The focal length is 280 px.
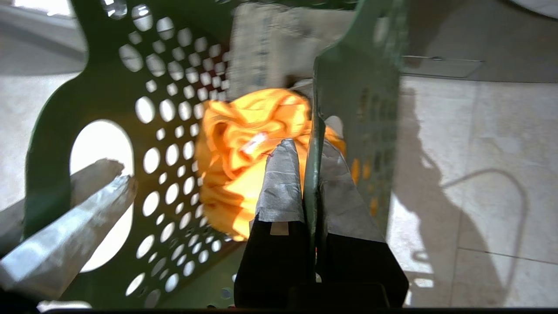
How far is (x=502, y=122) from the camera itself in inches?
25.95

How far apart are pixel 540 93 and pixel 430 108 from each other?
23.5cm

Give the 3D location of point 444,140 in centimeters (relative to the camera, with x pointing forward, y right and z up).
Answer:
(69.1, 41.0, 4.3)

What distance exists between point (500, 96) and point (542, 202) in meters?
0.260

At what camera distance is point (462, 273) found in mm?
676

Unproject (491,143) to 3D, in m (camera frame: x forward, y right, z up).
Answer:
(0.664, 0.509, 0.034)

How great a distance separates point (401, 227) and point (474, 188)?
0.198 metres

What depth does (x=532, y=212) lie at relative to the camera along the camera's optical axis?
63.6 centimetres

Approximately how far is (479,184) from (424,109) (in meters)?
0.223

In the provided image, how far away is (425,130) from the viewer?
2.305ft

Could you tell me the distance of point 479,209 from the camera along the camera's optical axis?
66.6 centimetres

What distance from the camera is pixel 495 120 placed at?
2.174 feet

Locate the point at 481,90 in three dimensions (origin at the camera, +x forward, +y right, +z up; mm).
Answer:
(674, 493, 162)

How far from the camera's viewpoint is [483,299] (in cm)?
66.1

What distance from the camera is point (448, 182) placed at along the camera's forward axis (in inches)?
27.00

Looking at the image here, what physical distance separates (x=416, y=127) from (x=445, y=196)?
0.184 meters

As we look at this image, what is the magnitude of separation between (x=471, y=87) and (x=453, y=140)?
0.447 ft

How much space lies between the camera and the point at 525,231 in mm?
639
